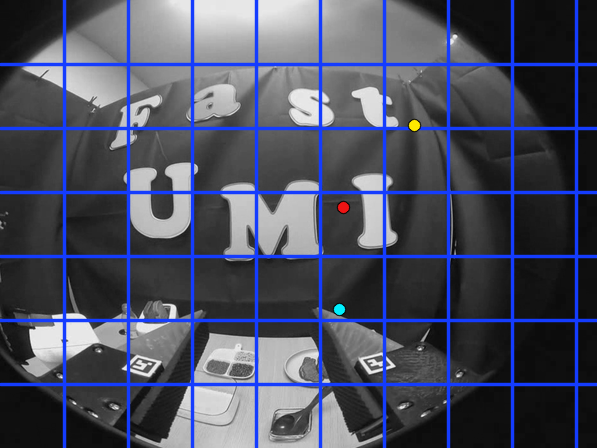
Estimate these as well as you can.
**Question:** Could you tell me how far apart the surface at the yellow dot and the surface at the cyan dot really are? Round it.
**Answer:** Approximately 102 centimeters

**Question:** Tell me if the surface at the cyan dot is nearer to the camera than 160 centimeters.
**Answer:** Yes

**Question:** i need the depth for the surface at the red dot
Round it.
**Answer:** Approximately 75 centimeters

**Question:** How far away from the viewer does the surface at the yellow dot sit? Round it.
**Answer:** Approximately 82 centimeters

